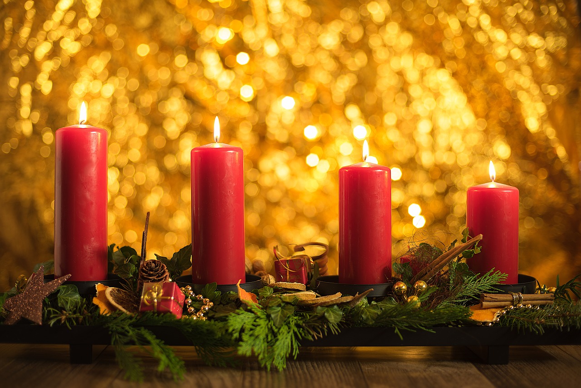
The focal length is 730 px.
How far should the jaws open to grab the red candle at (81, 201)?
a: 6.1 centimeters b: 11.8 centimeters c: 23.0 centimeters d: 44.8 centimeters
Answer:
a
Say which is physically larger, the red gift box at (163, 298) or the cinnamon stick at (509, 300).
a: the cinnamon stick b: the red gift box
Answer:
a
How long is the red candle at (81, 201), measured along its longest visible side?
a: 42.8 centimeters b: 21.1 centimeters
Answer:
b
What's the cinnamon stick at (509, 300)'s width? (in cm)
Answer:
1.1 centimeters
